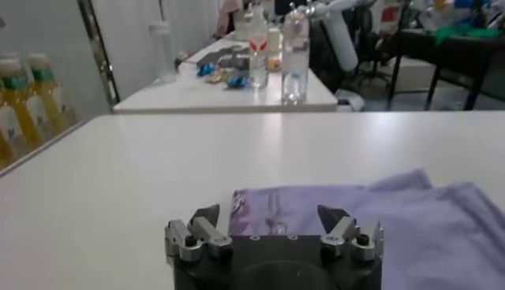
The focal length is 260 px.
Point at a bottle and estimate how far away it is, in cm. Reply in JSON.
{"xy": [297, 42], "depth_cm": 59.2}
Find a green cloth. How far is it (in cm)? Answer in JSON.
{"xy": [446, 33], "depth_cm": 207.5}
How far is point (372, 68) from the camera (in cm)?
358.9
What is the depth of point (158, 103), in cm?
68.8
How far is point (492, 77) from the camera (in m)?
2.09
